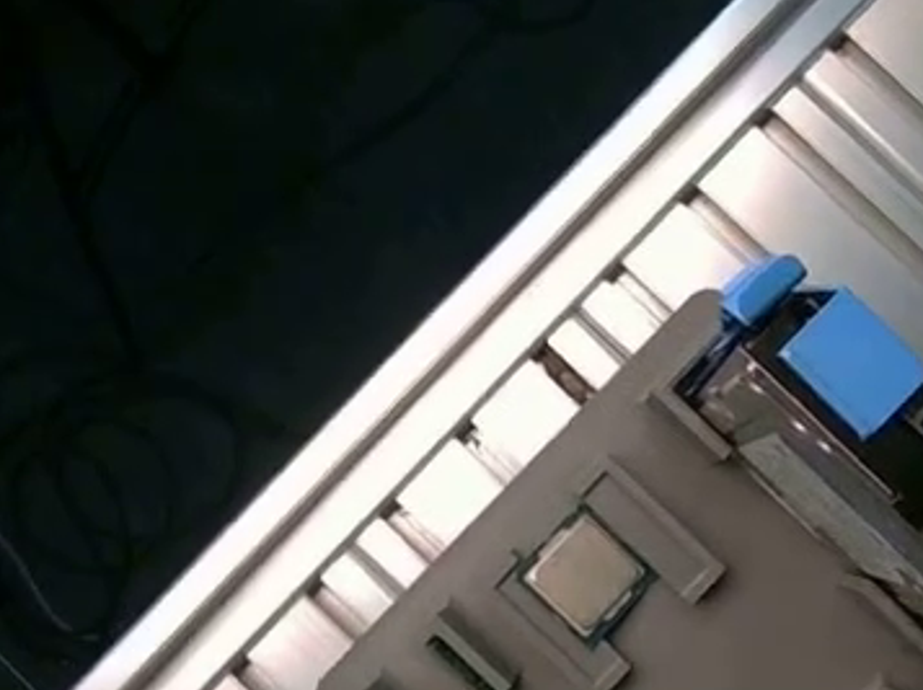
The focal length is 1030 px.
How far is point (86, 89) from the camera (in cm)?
120.5
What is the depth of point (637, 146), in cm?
37.6
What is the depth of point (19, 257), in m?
1.210
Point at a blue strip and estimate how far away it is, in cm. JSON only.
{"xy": [849, 355], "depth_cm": 21.3}
